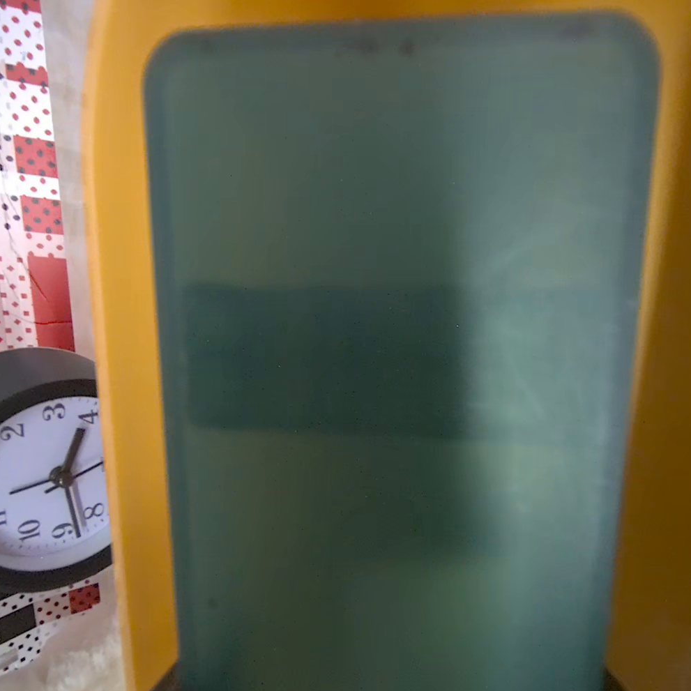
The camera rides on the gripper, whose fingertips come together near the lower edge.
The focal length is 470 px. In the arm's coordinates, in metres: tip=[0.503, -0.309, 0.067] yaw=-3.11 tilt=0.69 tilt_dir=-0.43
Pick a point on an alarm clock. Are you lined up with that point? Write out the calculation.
Alarm clock: at (18, 469)
Spot straight below the gripper: (482, 578)
Offset right in the image ~ -0.164 m
Offset up in the image ~ 0.015 m
Image right, in the arm's axes = (cos(yaw), sin(yaw)) = (cos(-3.11), sin(-3.11)) = (-1.000, -0.032)
Image up, in the arm's axes = (-sin(yaw), cos(yaw)) = (0.032, -1.000)
Move = offset right * image right + offset up * image up = -0.164 * (-1.000, -0.032) + 0.015 * (0.032, -1.000) = (0.164, -0.010) m
Target = tip + move = (0.503, -0.309) + (0.164, -0.010) = (0.667, -0.319) m
Distance to move = sqrt(0.164**2 + (-0.010)**2) = 0.164 m
Lined up (within 0.02 m)? 0.164 >= 0.02, so no
